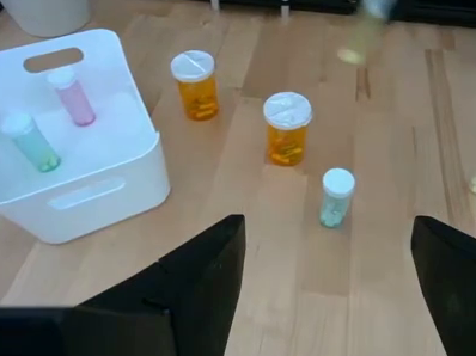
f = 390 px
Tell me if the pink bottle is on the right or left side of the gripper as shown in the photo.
left
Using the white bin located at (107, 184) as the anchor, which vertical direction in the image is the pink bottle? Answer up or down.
up
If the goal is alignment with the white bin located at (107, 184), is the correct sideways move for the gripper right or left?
left
